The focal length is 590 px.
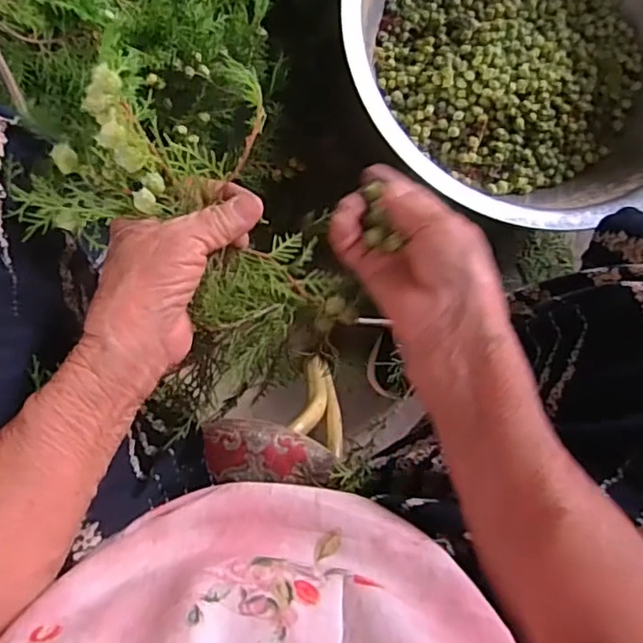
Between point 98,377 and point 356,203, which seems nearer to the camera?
point 98,377

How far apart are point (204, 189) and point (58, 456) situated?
0.515 ft

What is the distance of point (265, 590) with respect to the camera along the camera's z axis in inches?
10.76

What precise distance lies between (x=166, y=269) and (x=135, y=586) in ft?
0.486

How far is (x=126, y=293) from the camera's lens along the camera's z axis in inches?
11.67

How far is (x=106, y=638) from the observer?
0.248 metres

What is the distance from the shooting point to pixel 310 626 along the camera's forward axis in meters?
0.262

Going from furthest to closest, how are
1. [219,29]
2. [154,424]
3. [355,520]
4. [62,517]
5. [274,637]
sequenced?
[219,29], [154,424], [355,520], [62,517], [274,637]

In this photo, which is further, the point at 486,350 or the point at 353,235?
the point at 353,235

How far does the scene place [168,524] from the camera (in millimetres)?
313

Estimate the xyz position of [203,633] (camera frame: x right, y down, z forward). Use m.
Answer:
(-0.047, 0.121, 0.247)

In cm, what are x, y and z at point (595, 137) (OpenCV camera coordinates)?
(34.6, -23.4, 72.9)

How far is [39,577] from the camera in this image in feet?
0.938

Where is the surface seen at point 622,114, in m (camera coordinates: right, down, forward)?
(0.384, -0.266, 0.736)

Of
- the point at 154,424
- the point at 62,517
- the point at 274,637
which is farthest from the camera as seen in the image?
the point at 154,424

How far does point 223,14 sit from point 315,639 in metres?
0.552

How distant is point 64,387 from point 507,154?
0.604 metres

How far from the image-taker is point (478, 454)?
1.024 feet

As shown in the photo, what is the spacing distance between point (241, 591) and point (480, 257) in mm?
205

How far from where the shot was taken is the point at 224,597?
0.268m

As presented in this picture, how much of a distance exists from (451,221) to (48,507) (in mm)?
253

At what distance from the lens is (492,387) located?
0.309m

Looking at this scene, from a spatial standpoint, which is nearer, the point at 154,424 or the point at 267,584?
the point at 267,584
